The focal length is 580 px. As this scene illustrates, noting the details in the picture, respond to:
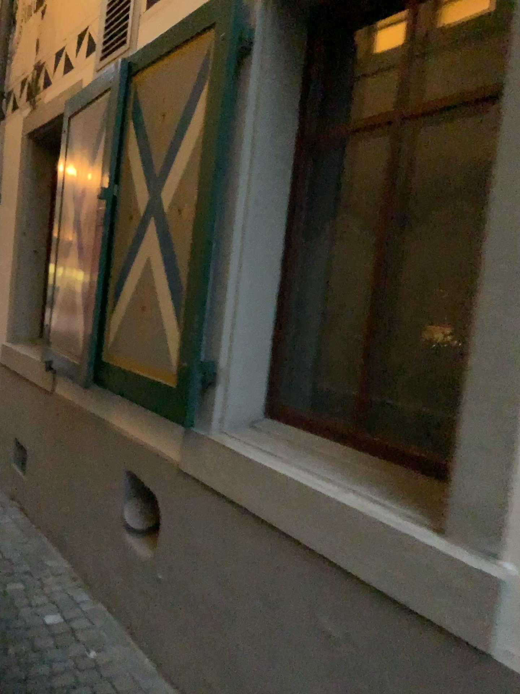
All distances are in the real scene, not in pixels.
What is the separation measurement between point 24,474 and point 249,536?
8.44 ft

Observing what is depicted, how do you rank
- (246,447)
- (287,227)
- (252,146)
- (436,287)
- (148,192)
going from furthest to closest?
(148,192) > (287,227) > (252,146) > (246,447) > (436,287)

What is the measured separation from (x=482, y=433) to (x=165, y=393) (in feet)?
4.17

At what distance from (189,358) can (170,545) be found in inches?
28.4

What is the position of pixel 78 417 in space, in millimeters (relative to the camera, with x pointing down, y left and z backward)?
(409, 946, -3021)

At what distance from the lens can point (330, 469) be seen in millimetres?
1606

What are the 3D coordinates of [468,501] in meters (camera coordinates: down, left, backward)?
(0.33, -0.43, -1.18)

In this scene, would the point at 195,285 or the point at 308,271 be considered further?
the point at 308,271

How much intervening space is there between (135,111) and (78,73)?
1.14 metres

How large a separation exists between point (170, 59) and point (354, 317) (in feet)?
4.36

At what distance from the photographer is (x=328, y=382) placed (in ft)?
6.22

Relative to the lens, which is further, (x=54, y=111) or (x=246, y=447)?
(x=54, y=111)

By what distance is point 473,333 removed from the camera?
1.18 m

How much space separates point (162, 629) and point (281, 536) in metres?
0.84

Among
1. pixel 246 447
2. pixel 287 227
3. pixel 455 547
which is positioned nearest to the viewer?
pixel 455 547

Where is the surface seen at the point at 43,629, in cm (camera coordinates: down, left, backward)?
(117, 87, -232)

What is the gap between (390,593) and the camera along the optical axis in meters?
1.30

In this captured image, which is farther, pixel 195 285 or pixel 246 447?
pixel 195 285

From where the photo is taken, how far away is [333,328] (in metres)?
1.90

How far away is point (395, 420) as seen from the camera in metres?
1.67

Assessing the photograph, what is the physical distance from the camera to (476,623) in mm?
1117

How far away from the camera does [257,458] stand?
1732mm

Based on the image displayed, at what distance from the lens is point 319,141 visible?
2.04 m
